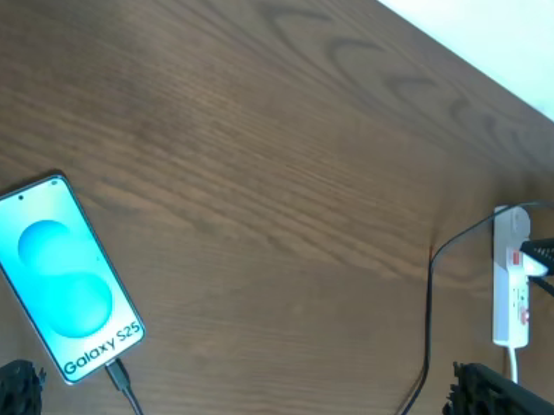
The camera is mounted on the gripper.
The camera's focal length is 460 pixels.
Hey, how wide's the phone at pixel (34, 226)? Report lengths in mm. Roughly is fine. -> Around 68 mm
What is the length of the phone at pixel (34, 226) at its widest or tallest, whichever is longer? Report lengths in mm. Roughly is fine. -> Around 144 mm
